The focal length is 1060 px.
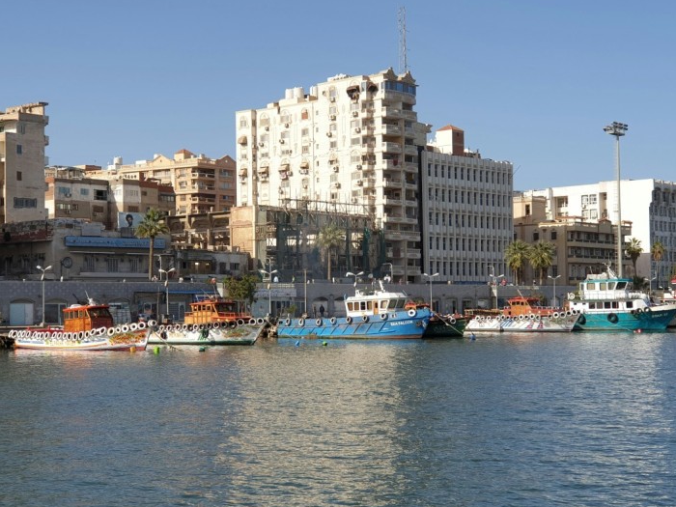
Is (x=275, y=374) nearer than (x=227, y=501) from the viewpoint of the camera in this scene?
No

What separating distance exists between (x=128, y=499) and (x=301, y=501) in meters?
4.89

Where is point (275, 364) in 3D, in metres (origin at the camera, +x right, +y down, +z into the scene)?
(-4.18, 7.47, 71.14)

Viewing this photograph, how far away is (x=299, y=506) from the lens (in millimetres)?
28676

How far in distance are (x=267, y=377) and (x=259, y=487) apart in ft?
101

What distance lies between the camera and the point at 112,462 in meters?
34.9

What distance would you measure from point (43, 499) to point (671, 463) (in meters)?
19.5

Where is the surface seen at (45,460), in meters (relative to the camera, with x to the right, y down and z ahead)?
(-9.79, 6.93, 35.46)

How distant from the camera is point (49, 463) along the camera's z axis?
3493 centimetres

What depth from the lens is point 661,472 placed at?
107 ft

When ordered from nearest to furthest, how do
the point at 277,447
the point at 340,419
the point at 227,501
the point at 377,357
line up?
1. the point at 227,501
2. the point at 277,447
3. the point at 340,419
4. the point at 377,357

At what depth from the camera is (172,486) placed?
103 ft

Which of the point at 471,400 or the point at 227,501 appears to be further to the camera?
the point at 471,400

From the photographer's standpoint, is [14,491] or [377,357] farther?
[377,357]

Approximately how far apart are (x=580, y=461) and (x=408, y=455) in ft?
18.5

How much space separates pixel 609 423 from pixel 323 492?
16.6 meters

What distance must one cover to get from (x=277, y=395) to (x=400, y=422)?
10.8 metres

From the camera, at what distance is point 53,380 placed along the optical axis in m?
61.4

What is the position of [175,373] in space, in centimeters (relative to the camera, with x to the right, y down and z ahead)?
(-1001, 737, 6511)

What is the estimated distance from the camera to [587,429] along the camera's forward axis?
134 ft

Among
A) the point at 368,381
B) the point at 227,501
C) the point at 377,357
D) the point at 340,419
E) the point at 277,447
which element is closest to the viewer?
the point at 227,501

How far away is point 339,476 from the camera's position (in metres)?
32.3

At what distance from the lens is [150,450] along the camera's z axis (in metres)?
36.9
